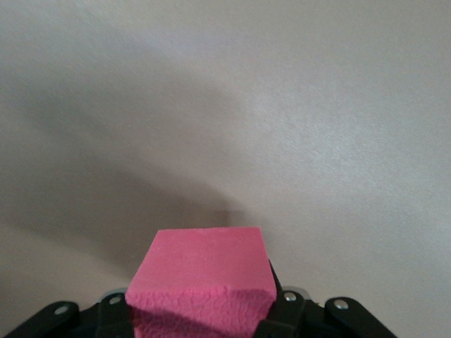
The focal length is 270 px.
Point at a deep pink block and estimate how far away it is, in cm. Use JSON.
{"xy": [202, 283], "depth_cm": 10.9}
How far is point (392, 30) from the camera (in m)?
0.17
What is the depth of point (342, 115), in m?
0.18
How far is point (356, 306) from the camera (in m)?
0.10
